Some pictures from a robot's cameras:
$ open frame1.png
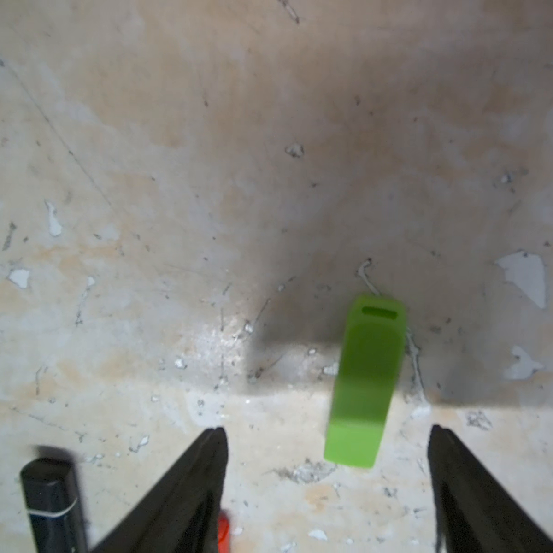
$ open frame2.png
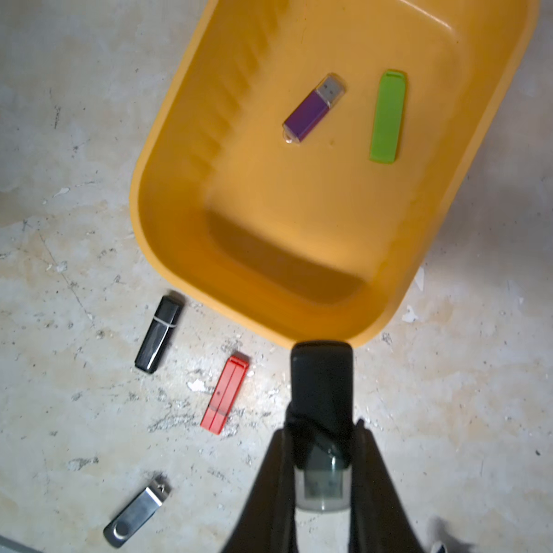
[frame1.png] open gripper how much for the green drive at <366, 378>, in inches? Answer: Maybe 0.7 inches.
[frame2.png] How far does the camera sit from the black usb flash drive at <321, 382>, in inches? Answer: Somewhere near 3.2 inches.
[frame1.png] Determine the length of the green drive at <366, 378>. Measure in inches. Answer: About 2.0 inches.
